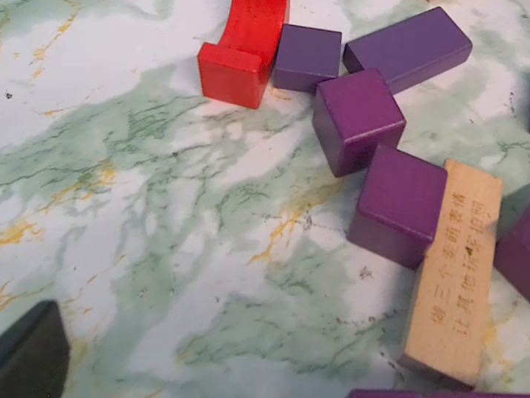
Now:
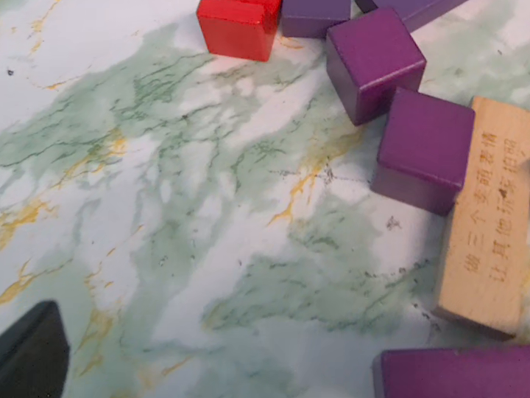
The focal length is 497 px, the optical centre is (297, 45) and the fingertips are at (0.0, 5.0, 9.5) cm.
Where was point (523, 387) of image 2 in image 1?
out of view
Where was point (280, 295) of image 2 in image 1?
[254, 334]
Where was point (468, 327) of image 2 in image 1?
[430, 378]
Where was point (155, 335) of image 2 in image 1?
[129, 365]
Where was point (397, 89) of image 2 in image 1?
[378, 145]
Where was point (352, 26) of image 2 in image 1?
[340, 83]
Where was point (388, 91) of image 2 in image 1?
[369, 147]
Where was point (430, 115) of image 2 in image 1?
[407, 171]
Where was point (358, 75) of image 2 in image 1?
[344, 128]
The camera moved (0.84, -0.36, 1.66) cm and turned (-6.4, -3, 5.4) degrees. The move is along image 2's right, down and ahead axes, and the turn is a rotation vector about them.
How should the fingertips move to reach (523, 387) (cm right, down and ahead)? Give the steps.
Match in image 1: out of view, so can't triangulate
Estimated depth ≈ 13.4 cm
Right of the camera ≈ 6.1 cm
Down from the camera ≈ 8.7 cm
From the fingertips = (right, down, depth) − fingertips = (6.1, 8.7, 13.4) − (0.0, 5.0, 9.5) = (6.1, 3.7, 3.9) cm
Is that point where the fingertips would close? no
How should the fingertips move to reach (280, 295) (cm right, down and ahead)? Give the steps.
Match in image 1: (254, 334)
Lens distortion: small
Without the rotation = (254, 334) rotated by (6.4, 3, -5.4) degrees = (305, 265)
Disparity in y = 265 − 295 = -30 px
Pixels from centre = 265 − 45 = 220 px
Depth = (focal length × move down − pixels from centre × move ahead) ÷ disparity = (497 × (-0.36) − 220 × 1.66) ÷ (-30) = (-178.92 − 365.2) ÷ (-30) = -544.12 ÷ (-30) = 18.1 cm
Right of the camera ≈ -0.6 cm
Down from the camera ≈ 8.6 cm
From the fingertips = (right, down, depth) − fingertips = (-0.6, 8.6, 18.1) − (0.0, 5.0, 9.5) = (-0.6, 3.6, 8.6) cm
Is that point where the fingertips would close? no
